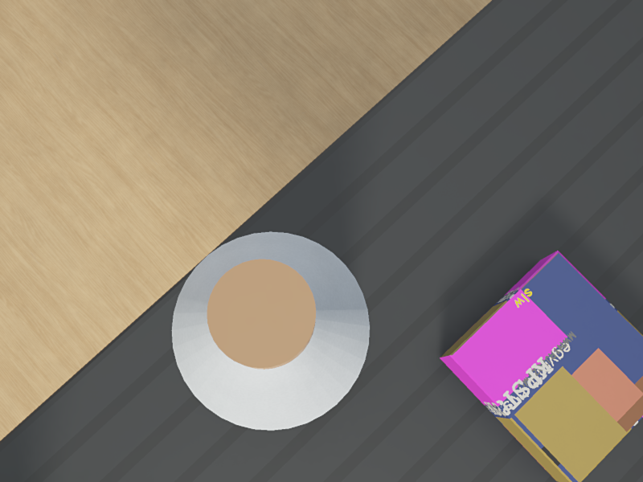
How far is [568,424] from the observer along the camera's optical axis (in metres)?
0.335

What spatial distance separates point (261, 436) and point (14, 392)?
104.6 cm

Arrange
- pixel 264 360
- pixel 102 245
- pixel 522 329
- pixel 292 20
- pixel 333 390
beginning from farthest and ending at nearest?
pixel 292 20 > pixel 102 245 > pixel 522 329 > pixel 333 390 > pixel 264 360

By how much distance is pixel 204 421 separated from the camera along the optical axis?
360mm

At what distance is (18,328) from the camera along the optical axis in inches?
50.54

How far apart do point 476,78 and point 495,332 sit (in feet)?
0.470

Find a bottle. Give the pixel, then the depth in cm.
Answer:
(270, 331), 20.0 cm

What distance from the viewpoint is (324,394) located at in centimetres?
23.9

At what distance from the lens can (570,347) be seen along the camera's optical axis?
342 mm

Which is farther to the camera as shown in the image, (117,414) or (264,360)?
(117,414)

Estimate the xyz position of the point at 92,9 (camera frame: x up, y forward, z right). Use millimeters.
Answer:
(447, 1408, -441)

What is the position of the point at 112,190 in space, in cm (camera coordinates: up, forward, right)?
(9.2, 133.7, -38.1)

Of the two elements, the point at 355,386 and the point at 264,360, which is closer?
the point at 264,360

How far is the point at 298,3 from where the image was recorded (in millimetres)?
1418

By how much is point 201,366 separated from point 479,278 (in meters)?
0.187

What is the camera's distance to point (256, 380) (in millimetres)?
223

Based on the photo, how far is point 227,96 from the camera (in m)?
1.377

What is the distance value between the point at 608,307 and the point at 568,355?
0.031 meters
